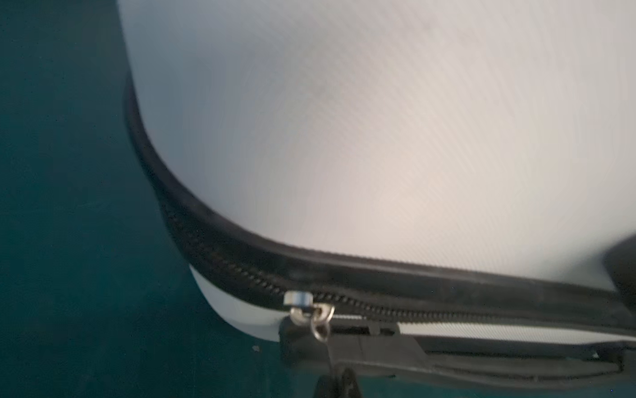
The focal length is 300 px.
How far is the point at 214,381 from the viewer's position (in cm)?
15.7

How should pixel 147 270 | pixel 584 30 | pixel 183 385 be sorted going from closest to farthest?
pixel 584 30 < pixel 183 385 < pixel 147 270

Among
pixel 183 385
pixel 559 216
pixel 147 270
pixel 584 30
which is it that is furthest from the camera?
pixel 147 270

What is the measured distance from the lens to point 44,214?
0.175 metres

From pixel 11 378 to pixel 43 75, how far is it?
0.177m

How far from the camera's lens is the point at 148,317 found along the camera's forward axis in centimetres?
16.3

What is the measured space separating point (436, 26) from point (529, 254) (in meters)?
0.058

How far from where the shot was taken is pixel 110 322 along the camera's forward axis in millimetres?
158

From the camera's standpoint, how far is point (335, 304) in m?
0.086

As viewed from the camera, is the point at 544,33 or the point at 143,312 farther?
the point at 143,312

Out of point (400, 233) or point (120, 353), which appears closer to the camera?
point (400, 233)

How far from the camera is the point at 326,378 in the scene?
0.087 metres

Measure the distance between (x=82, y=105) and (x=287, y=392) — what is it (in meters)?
0.216

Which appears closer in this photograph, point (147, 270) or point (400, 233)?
point (400, 233)

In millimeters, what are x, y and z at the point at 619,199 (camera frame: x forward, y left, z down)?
(58, -62, 0)

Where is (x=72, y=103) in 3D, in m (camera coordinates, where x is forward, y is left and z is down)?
(0.213, 0.162, -0.059)

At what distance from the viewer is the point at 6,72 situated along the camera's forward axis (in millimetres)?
211

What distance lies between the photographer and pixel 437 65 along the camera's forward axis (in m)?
0.045

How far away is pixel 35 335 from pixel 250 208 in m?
0.153

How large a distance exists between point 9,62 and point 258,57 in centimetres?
26.4

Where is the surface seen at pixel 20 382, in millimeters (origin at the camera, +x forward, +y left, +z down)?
(140, 129, 74)

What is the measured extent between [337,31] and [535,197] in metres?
0.049

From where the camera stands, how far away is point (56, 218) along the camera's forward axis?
0.578 ft
